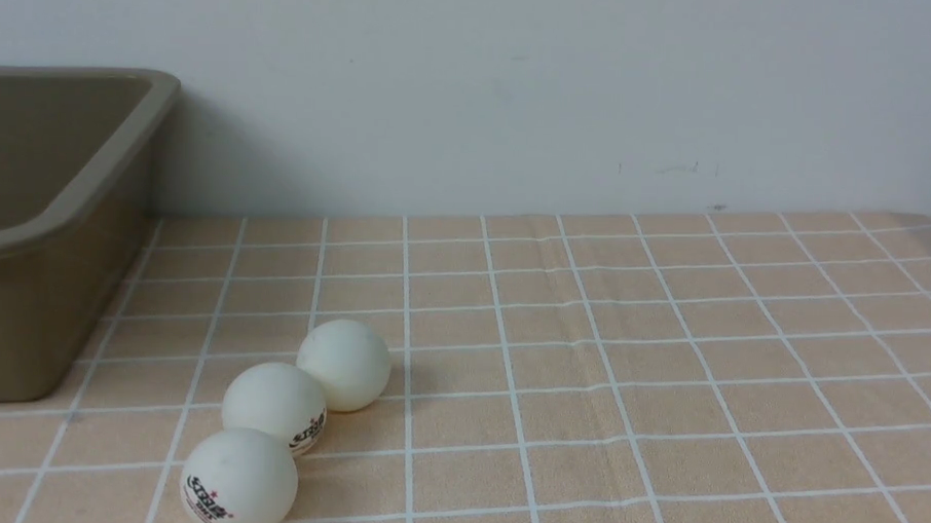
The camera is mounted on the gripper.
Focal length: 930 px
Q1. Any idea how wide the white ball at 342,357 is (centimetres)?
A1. The white ball at 342,357: about 3.4 centimetres.

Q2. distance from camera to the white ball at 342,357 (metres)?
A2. I'd estimate 0.393 metres.

